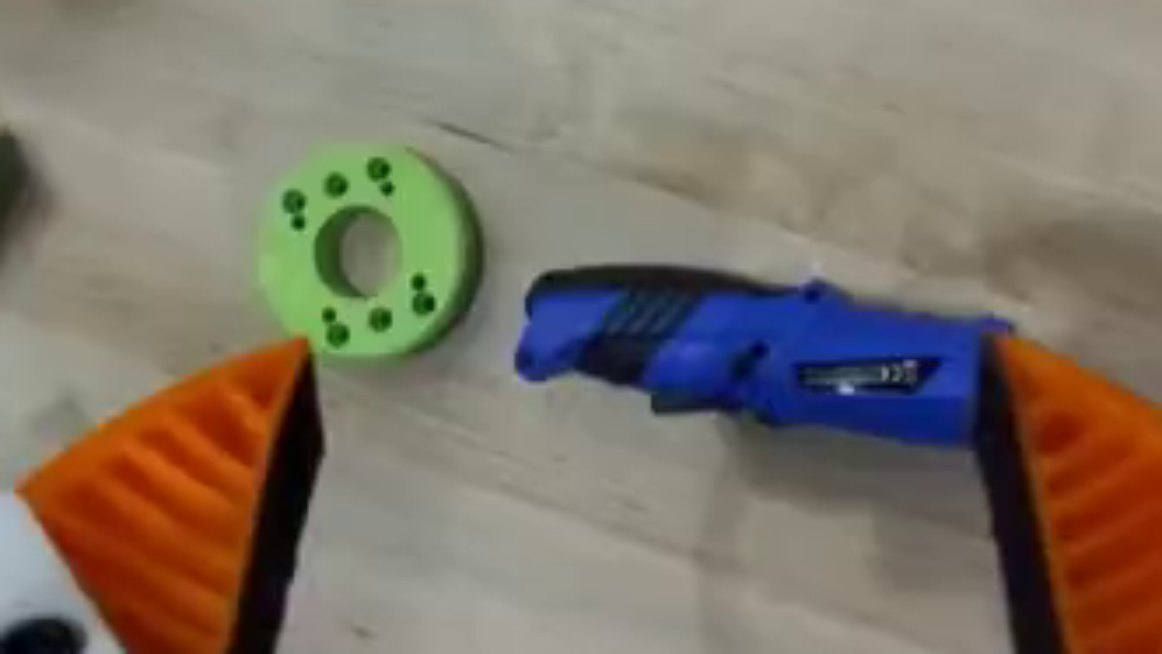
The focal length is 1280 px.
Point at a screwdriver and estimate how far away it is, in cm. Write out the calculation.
Position in the image: (761, 351)
Endpoints: (751, 415), (768, 283)
Span in pixels = √((768 − 751)² + (415 − 283)²) = 133 px
True span ≈ 4.9 cm
Distance from the camera = focal length × true span / span in pixels = 1280 × 4.9 / 133 = 47.2 cm
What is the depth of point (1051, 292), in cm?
48.1
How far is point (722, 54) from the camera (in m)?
0.507
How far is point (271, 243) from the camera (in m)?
0.522
